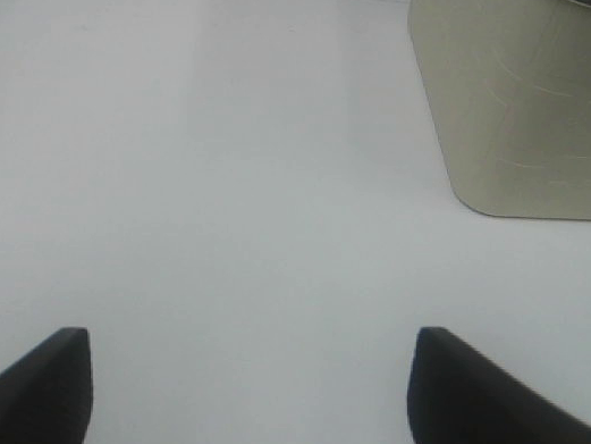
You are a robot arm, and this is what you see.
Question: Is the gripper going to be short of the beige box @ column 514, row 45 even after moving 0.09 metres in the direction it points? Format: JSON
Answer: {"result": true}

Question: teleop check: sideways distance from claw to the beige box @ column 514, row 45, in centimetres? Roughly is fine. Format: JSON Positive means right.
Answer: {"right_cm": 15}

